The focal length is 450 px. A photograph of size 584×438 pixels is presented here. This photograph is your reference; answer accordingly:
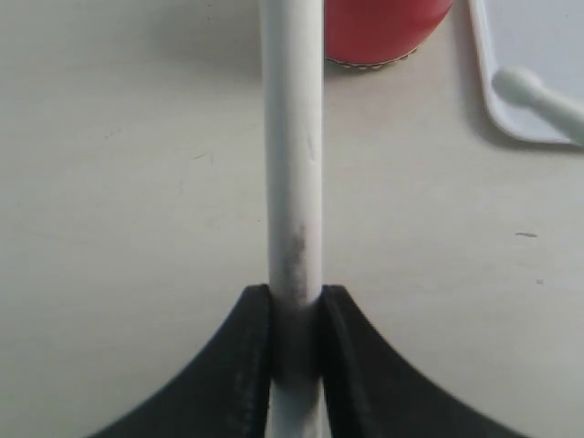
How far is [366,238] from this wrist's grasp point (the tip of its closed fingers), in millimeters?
194

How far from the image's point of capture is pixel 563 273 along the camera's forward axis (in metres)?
0.295

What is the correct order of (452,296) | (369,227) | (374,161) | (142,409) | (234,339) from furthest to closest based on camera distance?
(374,161) → (369,227) → (452,296) → (234,339) → (142,409)

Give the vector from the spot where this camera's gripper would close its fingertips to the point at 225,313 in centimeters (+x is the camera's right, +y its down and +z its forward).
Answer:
(-4.3, 4.1, 16.6)

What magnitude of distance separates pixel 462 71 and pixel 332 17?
12.4cm

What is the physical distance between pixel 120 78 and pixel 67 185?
10.2 centimetres

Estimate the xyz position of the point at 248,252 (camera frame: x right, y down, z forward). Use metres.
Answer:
(-0.028, 0.036, 0.303)

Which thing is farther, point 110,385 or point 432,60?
point 432,60

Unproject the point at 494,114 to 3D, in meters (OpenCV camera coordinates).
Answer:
(0.156, -0.065, 0.348)

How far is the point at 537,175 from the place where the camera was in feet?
1.069

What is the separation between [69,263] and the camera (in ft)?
0.987

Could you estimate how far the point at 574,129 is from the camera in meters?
0.339

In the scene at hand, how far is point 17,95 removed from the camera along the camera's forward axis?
0.363 m

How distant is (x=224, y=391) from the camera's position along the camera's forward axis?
0.232ft

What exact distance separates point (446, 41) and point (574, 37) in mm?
108

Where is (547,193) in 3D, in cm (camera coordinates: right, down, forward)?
(18.1, -0.3, 32.0)

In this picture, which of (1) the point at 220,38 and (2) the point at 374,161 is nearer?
(2) the point at 374,161

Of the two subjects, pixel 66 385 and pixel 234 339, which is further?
pixel 66 385

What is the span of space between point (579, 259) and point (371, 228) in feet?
0.446

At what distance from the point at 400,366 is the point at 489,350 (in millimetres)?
229

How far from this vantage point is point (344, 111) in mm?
353

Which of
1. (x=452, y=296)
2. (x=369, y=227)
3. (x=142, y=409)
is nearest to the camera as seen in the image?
(x=142, y=409)

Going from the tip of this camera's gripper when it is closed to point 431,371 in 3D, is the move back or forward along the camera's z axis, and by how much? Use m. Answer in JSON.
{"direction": "forward", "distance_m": 0.150}

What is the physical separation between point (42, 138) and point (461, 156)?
1.034 ft

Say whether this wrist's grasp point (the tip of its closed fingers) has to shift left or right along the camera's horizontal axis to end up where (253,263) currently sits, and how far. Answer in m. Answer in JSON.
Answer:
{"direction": "left", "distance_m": 0.027}

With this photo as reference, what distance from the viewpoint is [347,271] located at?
297 millimetres

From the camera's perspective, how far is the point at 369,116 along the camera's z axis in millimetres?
351
